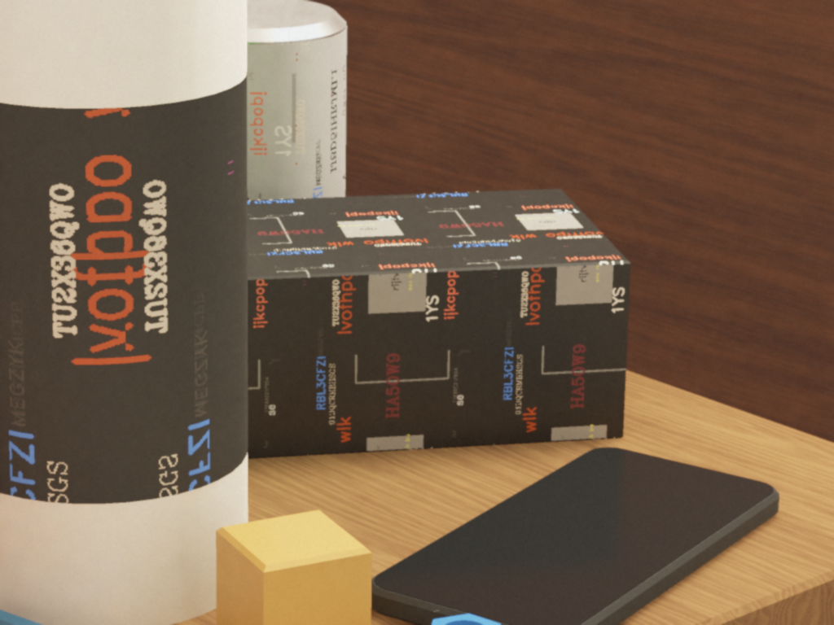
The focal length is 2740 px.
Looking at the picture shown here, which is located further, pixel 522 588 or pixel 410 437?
pixel 410 437

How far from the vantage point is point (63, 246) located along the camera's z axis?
0.750 meters

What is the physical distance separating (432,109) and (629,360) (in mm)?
190

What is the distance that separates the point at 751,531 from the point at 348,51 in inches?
29.53

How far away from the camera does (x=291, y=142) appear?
1.008 meters

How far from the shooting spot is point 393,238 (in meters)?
0.946

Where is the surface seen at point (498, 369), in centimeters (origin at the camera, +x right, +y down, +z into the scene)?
(2.8, 1.9, 92.8)

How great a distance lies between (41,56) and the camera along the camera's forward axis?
73.5 cm

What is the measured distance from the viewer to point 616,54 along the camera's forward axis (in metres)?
1.407

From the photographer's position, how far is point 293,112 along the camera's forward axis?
100.5cm

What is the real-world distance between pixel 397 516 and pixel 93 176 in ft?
0.606

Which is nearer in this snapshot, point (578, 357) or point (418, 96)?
point (578, 357)

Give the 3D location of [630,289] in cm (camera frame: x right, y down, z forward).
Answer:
(11.2, -1.2, 143.3)

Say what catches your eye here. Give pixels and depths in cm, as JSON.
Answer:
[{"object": "phone", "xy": [578, 544], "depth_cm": 83.4}]

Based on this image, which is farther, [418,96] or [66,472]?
[418,96]

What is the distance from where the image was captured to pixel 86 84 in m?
0.737

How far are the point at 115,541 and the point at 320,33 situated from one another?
0.286m

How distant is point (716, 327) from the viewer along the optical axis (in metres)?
1.392
